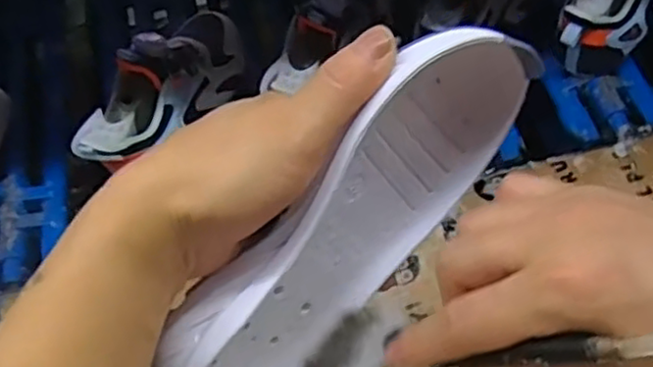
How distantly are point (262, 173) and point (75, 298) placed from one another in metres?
0.082

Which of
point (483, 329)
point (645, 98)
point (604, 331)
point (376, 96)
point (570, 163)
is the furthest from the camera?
point (645, 98)

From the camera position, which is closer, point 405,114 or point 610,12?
point 405,114

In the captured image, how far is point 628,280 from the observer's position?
22.6 centimetres

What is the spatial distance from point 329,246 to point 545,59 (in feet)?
1.342

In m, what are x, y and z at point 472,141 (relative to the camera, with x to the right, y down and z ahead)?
(0.071, -0.020, 0.332)

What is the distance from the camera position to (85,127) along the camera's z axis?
1.813ft

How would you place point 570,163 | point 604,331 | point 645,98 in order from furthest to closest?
point 645,98 → point 570,163 → point 604,331

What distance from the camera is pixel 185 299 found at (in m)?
0.305

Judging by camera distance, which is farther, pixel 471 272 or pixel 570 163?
pixel 570 163

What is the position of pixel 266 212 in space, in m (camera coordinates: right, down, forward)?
(-0.024, 0.012, 0.279)

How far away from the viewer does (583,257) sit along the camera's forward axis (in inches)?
9.13

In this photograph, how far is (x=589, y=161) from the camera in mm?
550

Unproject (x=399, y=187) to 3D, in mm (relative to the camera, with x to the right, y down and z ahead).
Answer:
(36, 2, 332)

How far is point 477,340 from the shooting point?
0.251m

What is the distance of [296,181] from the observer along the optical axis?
0.904 ft

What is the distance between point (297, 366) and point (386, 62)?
0.157m

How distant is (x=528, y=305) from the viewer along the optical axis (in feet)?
0.773

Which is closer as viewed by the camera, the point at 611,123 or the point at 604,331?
the point at 604,331

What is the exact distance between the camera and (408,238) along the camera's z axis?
1.136 ft

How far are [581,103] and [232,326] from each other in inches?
17.99

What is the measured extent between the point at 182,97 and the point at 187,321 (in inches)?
13.01

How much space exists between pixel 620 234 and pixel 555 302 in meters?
0.036
